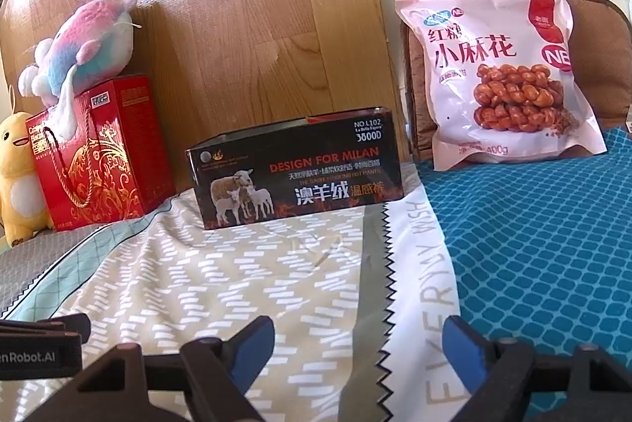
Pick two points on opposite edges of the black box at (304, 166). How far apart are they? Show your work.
Physical size ≈ 20.0 cm
Opposite edges: (194, 184), (398, 152)
Apparent size = √((398 - 194)² + (184 - 152)²) = 206 px
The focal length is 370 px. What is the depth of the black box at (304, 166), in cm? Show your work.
Distance from the camera = focal length · physical size / apparent size = 370 · 20.0 / 206 = 35.9 cm
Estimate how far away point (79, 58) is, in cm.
33.5
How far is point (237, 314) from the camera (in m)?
0.218
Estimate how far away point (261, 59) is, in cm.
46.8
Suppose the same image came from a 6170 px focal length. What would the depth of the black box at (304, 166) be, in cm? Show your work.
Distance from the camera = focal length · physical size / apparent size = 6170 · 20.0 / 206 = 599.0 cm
